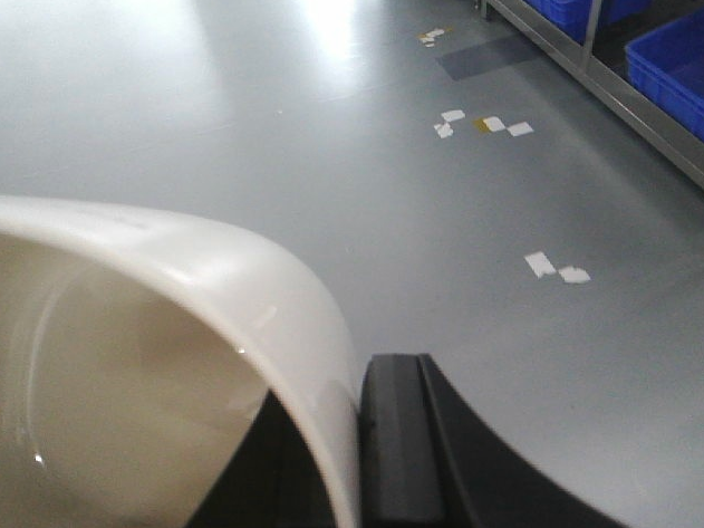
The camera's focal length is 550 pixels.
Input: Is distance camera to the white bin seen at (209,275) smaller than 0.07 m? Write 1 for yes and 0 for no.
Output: 0
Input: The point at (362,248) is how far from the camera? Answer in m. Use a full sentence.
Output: The scene depth at the point at (362,248) is 1.43 m.
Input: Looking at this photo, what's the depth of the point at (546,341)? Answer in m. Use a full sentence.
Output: The camera sees the point at (546,341) at a depth of 1.21 m.
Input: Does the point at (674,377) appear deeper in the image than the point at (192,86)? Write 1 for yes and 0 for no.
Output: 0
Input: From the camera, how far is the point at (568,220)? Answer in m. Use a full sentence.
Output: The estimated depth of the point at (568,220) from the camera is 1.40 m.
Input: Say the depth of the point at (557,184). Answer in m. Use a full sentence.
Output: Along the camera's viewing axis, the point at (557,184) is 1.47 m out.
